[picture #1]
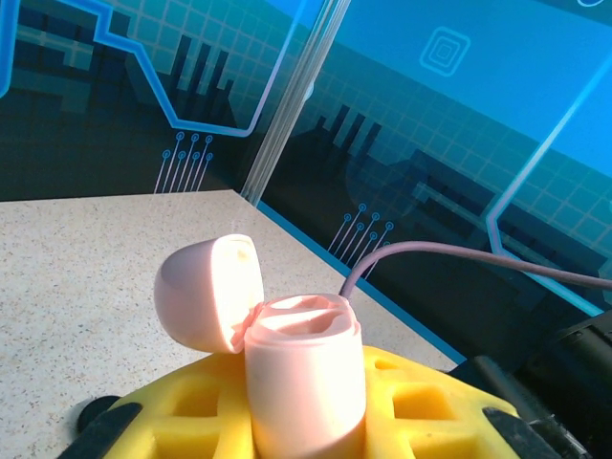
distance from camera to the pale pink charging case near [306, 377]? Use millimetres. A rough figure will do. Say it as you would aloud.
fifty-five millimetres
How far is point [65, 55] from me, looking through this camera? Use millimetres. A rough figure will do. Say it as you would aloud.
four hundred eighty millimetres
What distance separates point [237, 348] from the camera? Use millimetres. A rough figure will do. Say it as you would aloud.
sixty-eight millimetres
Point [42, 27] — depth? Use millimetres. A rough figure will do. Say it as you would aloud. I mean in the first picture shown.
four hundred forty-six millimetres
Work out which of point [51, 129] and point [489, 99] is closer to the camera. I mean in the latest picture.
point [51, 129]
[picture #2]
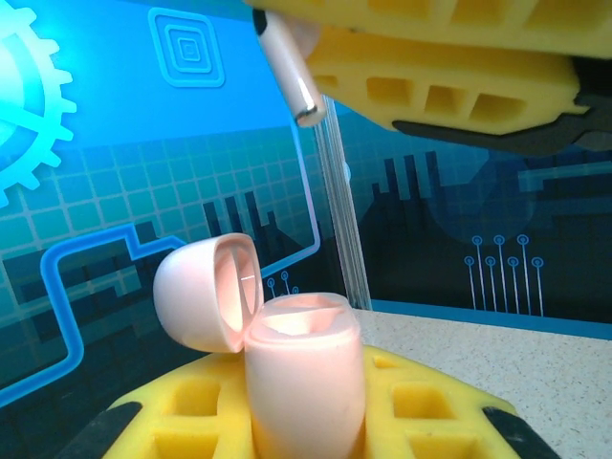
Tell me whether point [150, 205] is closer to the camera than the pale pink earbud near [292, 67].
nope
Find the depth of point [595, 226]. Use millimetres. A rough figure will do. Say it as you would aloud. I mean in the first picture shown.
six hundred fifteen millimetres
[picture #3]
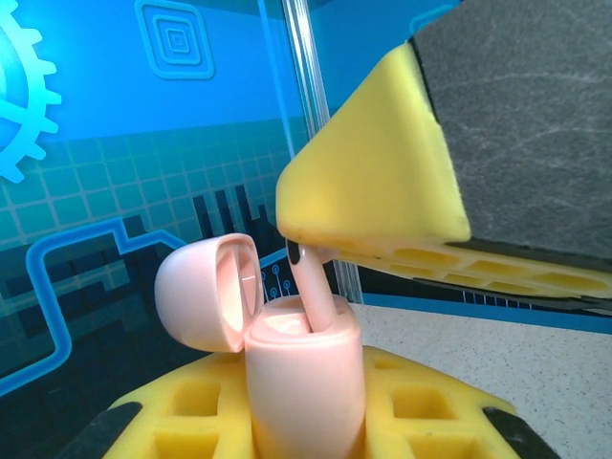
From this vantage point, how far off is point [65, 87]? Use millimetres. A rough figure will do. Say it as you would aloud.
four hundred fifty-seven millimetres
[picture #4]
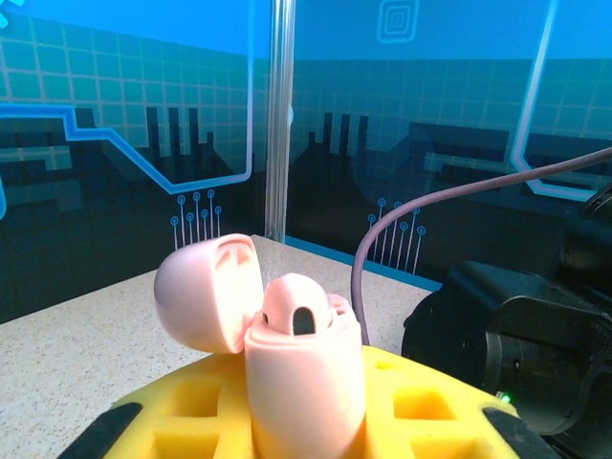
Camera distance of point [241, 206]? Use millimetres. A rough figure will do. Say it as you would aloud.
eight hundred sixty-one millimetres
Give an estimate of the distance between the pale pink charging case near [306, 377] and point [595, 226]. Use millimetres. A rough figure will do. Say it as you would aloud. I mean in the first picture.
seven hundred forty millimetres
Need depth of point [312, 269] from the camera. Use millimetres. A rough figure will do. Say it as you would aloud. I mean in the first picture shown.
seven hundred fifty-three millimetres
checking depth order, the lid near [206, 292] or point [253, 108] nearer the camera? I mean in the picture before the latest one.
the lid near [206, 292]
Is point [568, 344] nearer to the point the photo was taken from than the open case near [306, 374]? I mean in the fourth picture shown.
nope
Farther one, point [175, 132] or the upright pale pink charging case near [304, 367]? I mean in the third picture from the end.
point [175, 132]
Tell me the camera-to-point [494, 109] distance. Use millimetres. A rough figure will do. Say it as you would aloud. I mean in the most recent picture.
six hundred twenty-one millimetres
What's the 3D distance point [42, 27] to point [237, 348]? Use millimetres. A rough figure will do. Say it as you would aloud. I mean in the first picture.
five hundred fifty-four millimetres
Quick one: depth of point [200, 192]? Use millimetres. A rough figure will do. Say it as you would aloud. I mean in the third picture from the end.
five hundred eighty-eight millimetres
